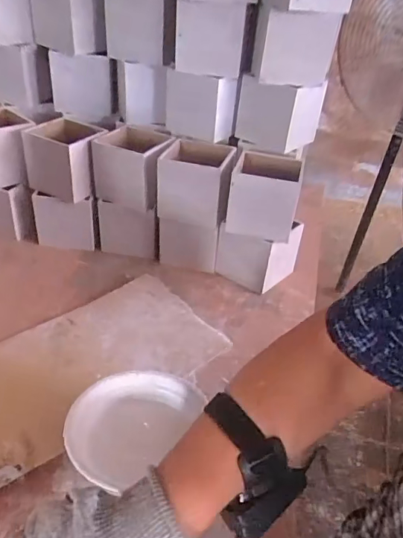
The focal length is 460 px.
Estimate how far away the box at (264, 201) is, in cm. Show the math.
Endpoints: (273, 154), (256, 237)
Actual span ≈ 14.6 cm
Span in the image = √((273 - 256)² + (237 - 154)²) = 85 px
Distance from the camera = focal length × actual span / span in the image = 460 × 14.6 / 85 = 79.0 cm
